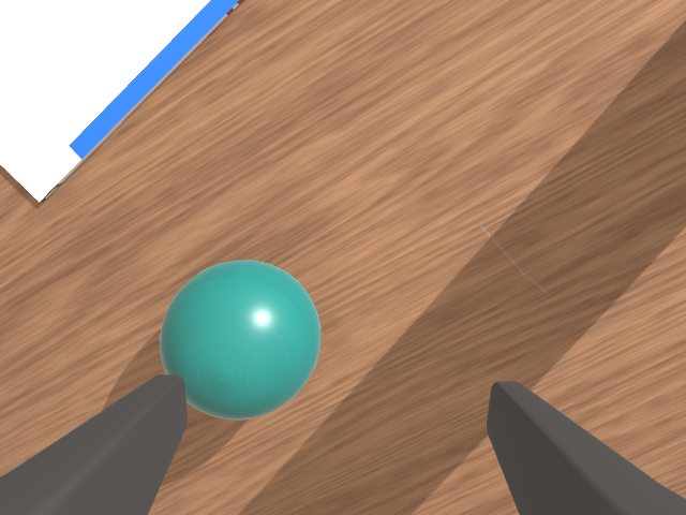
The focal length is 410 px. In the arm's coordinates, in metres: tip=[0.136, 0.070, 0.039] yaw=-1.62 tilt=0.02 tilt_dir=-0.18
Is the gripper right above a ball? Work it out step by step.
Ball: at (240, 339)
Going straight down, the gripper lands at: (339, 273)
Gap right in the picture ~ -0.035 m
Gap up in the picture ~ -0.007 m
Picture right, in the arm's axes = (cos(yaw), sin(yaw)) = (cos(-1.62), sin(-1.62)) = (-0.049, -0.999)
Picture up, in the arm's axes = (-sin(yaw), cos(yaw)) = (0.999, -0.049)
Move = gap right * picture right + gap up * picture up = -0.035 * (-0.049, -0.999) + (-0.007) * (0.999, -0.049) = (-0.005, 0.035) m
New position = tip + move = (0.136, 0.070) + (-0.005, 0.035) = (0.131, 0.105) m
Distance to move = sqrt((-0.005)**2 + 0.035**2) = 0.035 m
Lined up (within 0.02 m)? 0.035 >= 0.02, so no
